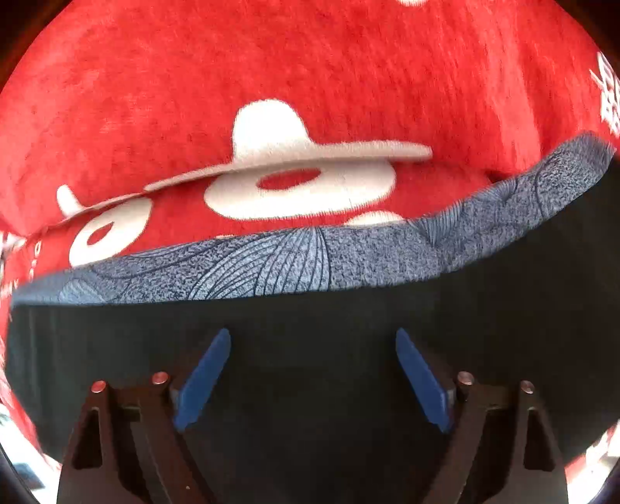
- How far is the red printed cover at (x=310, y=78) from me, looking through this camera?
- 4.0 in
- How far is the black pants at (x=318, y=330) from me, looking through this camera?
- 4.4 in
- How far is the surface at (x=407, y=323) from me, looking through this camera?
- 4.3 in
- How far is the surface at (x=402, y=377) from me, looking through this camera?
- 4.0 in
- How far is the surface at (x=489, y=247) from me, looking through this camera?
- 4.7 in
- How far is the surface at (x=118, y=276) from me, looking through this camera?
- 4.8 in
